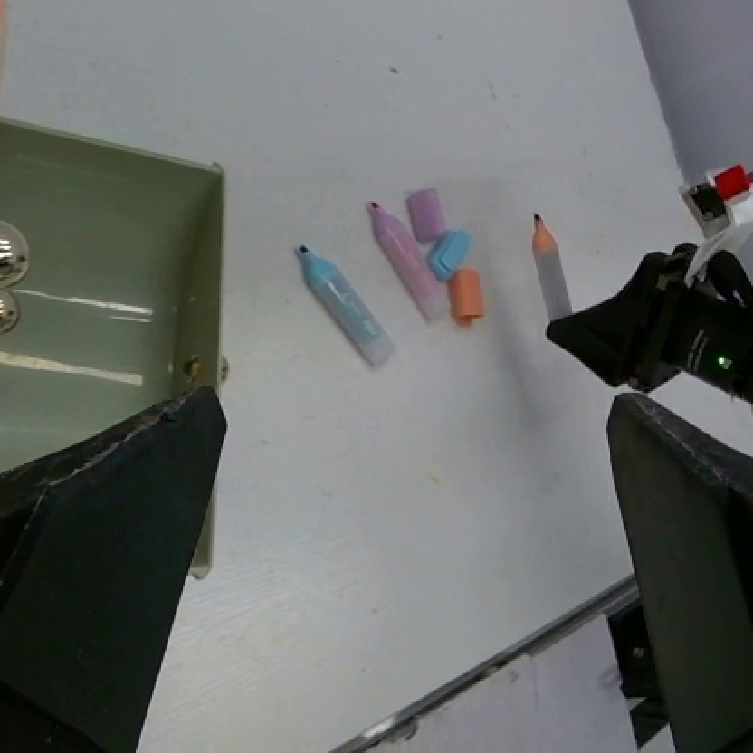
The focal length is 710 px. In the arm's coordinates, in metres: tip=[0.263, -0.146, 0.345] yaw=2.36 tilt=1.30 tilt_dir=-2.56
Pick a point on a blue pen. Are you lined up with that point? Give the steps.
Blue pen: pixel (328, 283)
Where the gripper would land, going straight down: (76, 508)
Gap right in the picture ≈ 0.136 m
Gap up in the picture ≈ 0.165 m
Picture right, in the arm's axes = (cos(yaw), sin(yaw)) = (cos(2.36), sin(2.36)) = (-0.710, 0.704)
Picture up, in the arm's axes = (-sin(yaw), cos(yaw)) = (-0.704, -0.710)
Move = gap right × picture right + gap up × picture up = 0.136 × (-0.710, 0.704) + 0.165 × (-0.704, -0.710) = (-0.213, -0.021) m
New position = tip + move = (0.263, -0.146) + (-0.213, -0.021) = (0.050, -0.167) m
Distance to move = √((-0.213)² + (-0.021)²) = 0.214 m
Lined up (within 0.02 m)? 0.214 ≥ 0.02, so no
